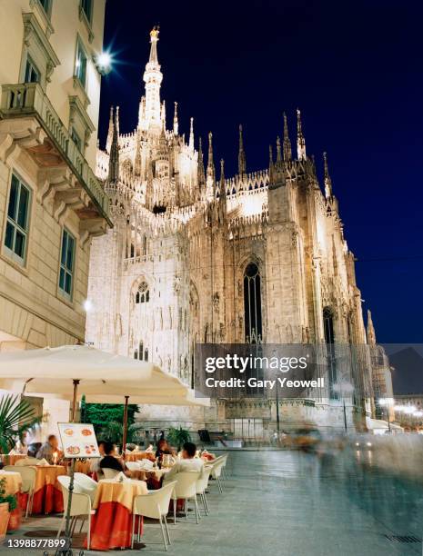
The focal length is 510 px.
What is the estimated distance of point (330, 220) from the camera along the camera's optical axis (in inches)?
2002

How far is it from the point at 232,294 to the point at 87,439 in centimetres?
3581

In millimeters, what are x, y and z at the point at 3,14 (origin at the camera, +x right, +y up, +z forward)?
(-3915, 4966, 9578)

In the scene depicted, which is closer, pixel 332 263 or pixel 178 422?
pixel 178 422

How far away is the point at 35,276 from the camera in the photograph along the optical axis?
34.6 ft

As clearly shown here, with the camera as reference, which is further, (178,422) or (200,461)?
(178,422)

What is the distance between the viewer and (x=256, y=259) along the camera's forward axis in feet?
133

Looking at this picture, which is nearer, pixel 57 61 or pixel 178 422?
pixel 57 61

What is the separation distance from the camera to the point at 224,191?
42688 millimetres

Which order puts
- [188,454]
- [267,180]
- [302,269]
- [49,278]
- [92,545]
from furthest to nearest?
[267,180] → [302,269] → [49,278] → [188,454] → [92,545]

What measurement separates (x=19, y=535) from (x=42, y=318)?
5.72 metres

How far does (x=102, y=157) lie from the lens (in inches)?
1779

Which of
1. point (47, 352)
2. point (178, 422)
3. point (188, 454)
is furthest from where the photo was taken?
point (178, 422)

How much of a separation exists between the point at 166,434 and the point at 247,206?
23.8 meters

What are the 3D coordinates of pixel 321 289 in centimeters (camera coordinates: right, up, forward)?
(918, -95, 4250)

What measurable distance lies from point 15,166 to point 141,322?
22.9 m

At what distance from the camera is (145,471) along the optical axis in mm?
7789

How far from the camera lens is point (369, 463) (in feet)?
56.6

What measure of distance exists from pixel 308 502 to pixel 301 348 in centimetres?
2809

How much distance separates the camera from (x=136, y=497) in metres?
5.46

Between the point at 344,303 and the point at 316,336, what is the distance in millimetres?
12310

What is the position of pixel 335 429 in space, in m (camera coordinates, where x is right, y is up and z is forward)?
(8.81, -10.79, 36.31)

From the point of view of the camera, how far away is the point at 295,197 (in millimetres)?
40625
